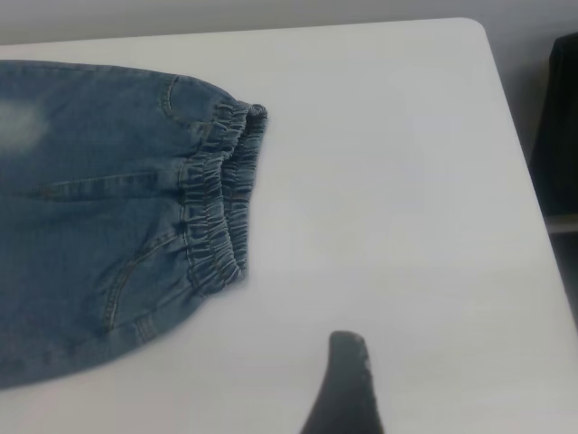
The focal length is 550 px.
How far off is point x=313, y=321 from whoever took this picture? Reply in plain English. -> Depth: 46.2 centimeters.
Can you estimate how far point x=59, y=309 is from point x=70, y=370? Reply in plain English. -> Roughly 5.6 centimeters in a straight line.
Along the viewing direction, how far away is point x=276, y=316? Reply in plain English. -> Depth: 46.7 centimeters.
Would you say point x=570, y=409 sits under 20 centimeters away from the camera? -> No
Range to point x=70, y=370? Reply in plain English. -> The depth is 44.7 centimeters.
